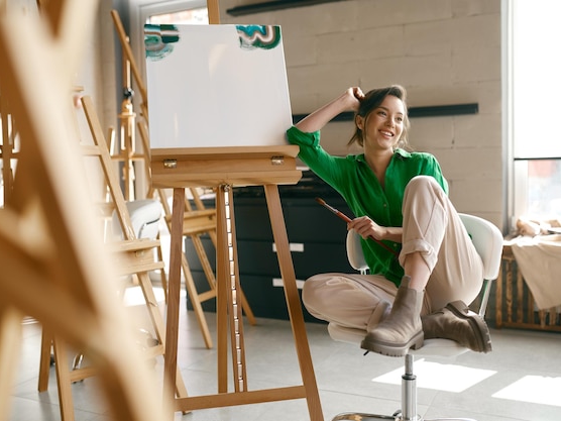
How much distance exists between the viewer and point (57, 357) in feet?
6.73

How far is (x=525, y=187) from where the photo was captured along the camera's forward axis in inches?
139

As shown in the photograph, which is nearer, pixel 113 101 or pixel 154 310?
pixel 154 310

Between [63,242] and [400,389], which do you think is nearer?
[63,242]

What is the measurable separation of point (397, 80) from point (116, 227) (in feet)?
6.30

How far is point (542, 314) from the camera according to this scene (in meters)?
3.17

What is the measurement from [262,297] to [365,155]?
1.63m

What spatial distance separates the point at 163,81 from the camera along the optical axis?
6.65ft

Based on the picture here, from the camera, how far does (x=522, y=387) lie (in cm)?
243

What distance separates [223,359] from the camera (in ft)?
6.91

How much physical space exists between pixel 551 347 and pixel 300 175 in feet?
5.78

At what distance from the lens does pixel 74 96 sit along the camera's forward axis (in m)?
3.85

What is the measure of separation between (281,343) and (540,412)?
1.31 metres

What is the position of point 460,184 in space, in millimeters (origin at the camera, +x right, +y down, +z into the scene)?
(1037, -151, 3485)

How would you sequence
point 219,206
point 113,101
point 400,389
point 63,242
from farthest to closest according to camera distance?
point 113,101
point 400,389
point 219,206
point 63,242

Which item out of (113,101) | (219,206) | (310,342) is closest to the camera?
(219,206)

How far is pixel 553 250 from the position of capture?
307cm

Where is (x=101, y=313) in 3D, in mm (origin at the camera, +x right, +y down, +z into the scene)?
(-77, 44, 257)

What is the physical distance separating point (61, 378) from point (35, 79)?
1.98 meters

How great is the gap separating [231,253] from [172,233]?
0.30 m

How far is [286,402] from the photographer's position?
2346 millimetres

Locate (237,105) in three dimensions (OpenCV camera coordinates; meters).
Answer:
(-0.15, -0.36, 2.07)

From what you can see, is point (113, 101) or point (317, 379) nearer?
point (317, 379)
